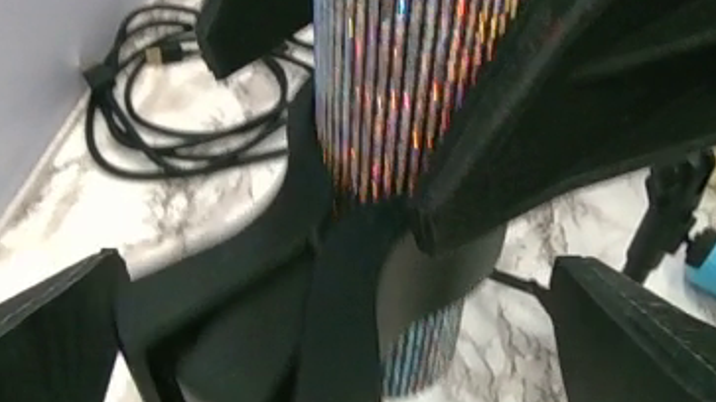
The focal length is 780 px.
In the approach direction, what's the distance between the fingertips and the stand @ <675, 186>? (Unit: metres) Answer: 0.145
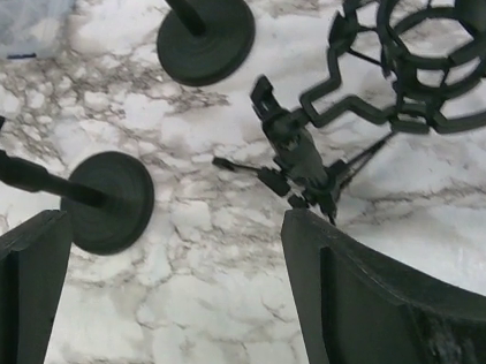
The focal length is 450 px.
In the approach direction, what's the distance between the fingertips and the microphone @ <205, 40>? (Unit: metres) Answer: 0.315
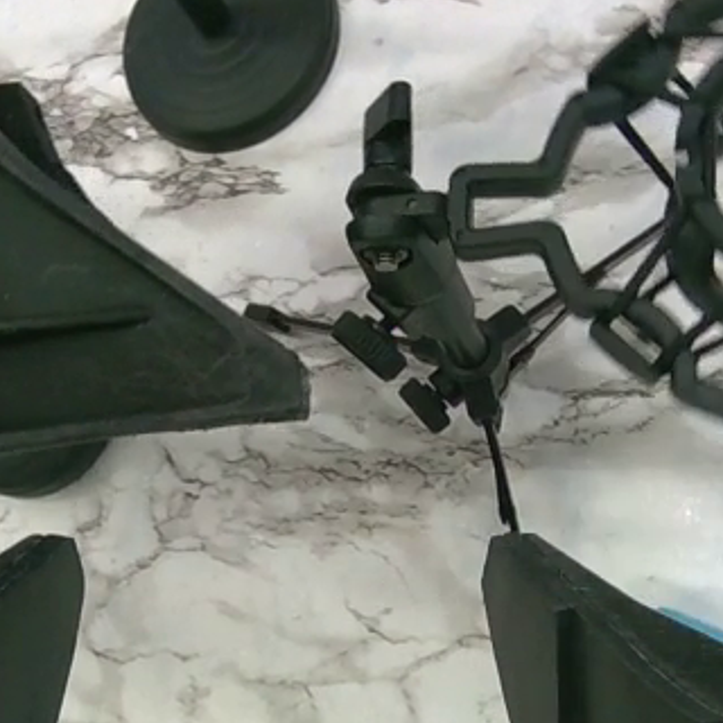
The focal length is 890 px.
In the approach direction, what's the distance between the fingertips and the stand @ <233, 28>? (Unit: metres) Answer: 0.336
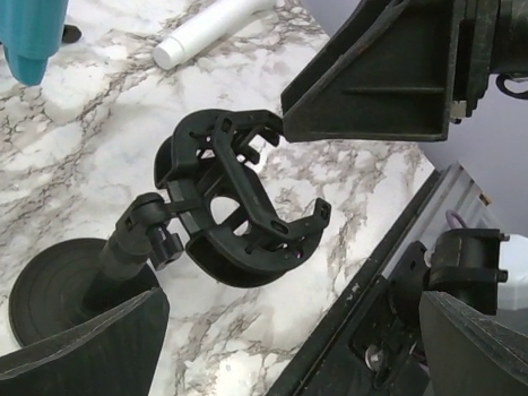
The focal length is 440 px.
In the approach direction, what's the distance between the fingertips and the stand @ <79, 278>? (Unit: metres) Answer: 0.121
